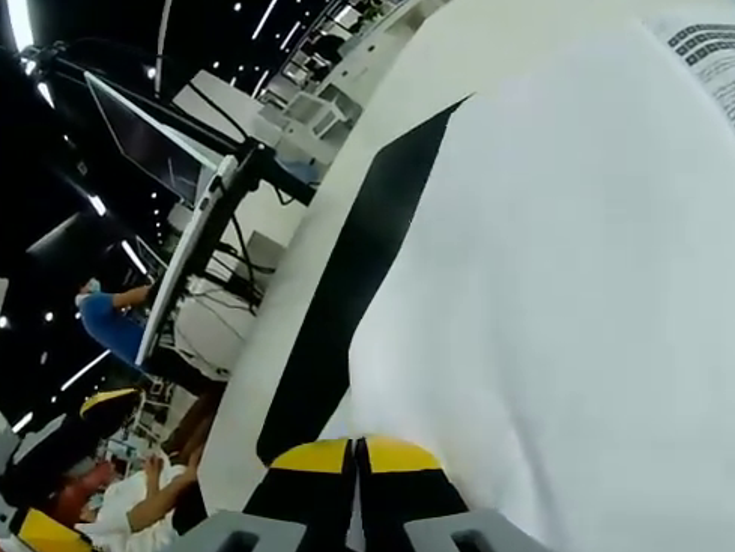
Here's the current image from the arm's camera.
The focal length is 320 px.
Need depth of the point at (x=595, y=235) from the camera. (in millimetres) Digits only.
90
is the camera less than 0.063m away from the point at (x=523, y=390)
No.
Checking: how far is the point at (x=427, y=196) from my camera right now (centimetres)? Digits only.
20.1
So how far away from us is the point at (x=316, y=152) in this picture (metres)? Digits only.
3.307
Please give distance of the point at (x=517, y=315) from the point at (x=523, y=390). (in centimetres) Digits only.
2.8
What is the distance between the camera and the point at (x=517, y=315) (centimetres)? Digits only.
10.5
